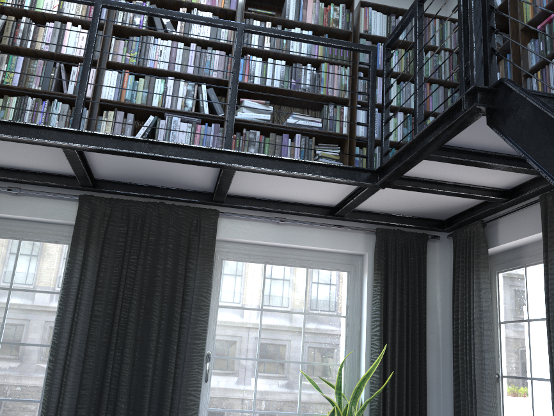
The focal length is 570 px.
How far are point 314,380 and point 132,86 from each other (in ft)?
7.94

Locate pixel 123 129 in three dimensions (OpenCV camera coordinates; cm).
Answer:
(-103, -53, 382)

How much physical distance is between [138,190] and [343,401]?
2.07 m

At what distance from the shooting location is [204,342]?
3.80 meters

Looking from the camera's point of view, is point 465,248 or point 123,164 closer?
point 123,164

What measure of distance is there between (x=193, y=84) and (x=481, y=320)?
2.50 m

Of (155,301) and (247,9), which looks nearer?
(155,301)

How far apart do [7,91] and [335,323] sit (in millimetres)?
2781

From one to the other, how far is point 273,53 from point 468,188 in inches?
68.2

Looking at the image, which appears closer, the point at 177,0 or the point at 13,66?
the point at 13,66

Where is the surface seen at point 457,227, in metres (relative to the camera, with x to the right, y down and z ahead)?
(1.34, 0.14, 4.18)

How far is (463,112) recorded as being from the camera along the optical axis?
2.31m

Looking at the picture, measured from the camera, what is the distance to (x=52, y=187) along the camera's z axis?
3.90 m

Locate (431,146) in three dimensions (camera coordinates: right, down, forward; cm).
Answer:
(74, -29, 268)

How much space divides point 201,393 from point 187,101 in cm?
199

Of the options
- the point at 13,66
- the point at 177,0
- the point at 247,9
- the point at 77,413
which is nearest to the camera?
the point at 77,413

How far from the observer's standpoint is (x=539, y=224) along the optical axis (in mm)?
3262

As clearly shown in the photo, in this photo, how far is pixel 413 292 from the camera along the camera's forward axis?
4.10m

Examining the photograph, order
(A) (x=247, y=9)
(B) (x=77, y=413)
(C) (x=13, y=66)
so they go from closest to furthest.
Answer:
1. (B) (x=77, y=413)
2. (C) (x=13, y=66)
3. (A) (x=247, y=9)

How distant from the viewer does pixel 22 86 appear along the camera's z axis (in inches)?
148

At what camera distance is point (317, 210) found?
416cm

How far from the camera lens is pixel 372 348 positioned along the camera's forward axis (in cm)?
399

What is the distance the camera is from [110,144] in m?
3.11
